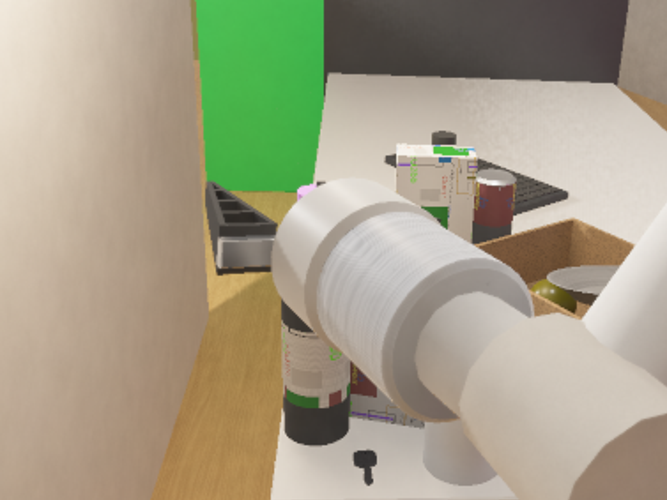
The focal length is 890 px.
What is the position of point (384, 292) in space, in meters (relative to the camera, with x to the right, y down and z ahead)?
(0.019, 0.015, 0.324)

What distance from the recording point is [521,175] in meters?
1.428

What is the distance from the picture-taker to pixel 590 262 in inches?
42.94

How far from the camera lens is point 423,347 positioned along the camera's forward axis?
12.40 inches

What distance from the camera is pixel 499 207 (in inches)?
41.82

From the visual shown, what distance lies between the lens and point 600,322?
28.1 cm

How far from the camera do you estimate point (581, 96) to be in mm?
1996

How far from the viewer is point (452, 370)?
0.298 m

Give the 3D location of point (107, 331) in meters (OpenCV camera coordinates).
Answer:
(-0.346, 0.127, 1.443)

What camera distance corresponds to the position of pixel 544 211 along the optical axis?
1.331m

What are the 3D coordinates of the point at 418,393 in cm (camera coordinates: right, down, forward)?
(3.2, 5.3, 32.6)

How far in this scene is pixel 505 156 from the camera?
5.171ft
